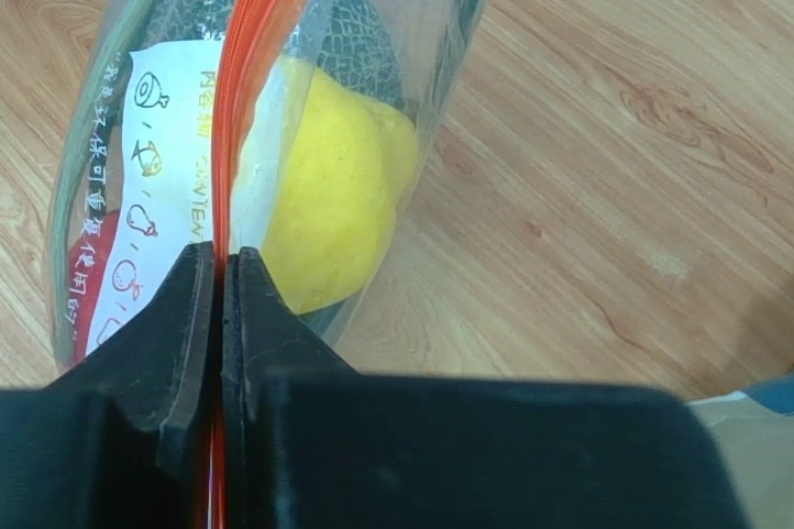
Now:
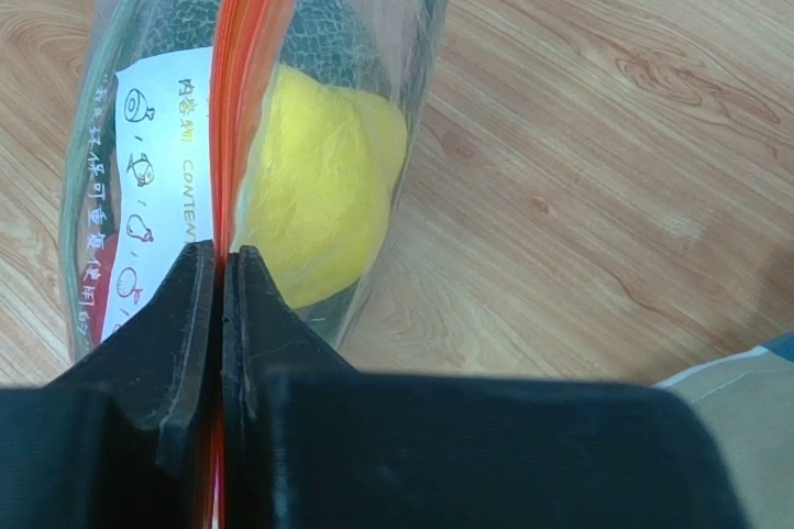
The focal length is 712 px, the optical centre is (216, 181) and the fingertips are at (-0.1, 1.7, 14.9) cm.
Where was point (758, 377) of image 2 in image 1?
[738, 422]
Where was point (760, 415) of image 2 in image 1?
[742, 460]
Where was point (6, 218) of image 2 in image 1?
out of view
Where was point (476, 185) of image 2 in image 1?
[473, 202]
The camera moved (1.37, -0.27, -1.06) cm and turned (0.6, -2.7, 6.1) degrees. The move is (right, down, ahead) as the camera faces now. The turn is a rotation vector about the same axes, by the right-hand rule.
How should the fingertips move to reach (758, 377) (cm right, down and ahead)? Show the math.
Match in image 1: (738, 422)
Lens distortion: small
Without the rotation = (738, 422) rotated by (-0.6, 2.7, -6.1) degrees = (818, 379)
Shift in x = 818 − 758 = 60 px
Pixels from centre = 818 − 216 = 602 px
Depth = (focal length × move right − pixels from centre × move ahead) ÷ shift = (712 × 1.37 − 602 × (-1.06)) ÷ 60 = (975.44 − (-638.12)) ÷ 60 = 1613.56 ÷ 60 = 26.9 cm
Right of the camera ≈ 20.8 cm
Down from the camera ≈ 7.5 cm
From the fingertips = (right, down, depth) − fingertips = (20.8, 7.5, 26.9) − (-0.1, 1.7, 14.9) = (20.9, 5.8, 12.0) cm
Would the fingertips close on that exact spot? no
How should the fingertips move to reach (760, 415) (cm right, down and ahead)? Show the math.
Match in image 1: (742, 460)
Lens distortion: small
Without the rotation = (742, 460) rotated by (-0.6, 2.7, -6.1) degrees = (827, 418)
Shift in x = 827 − 760 = 67 px
Pixels from centre = 827 − 216 = 611 px
Depth = (focal length × move right − pixels from centre × move ahead) ÷ shift = (712 × 1.37 − 611 × (-1.06)) ÷ 67 = (975.44 − (-647.66)) ÷ 67 = 1623.1 ÷ 67 = 24.2 cm
Right of the camera ≈ 18.8 cm
Down from the camera ≈ 8.1 cm
From the fingertips = (right, down, depth) − fingertips = (18.8, 8.1, 24.2) − (-0.1, 1.7, 14.9) = (18.9, 6.4, 9.3) cm
Would the fingertips close on that exact spot? no
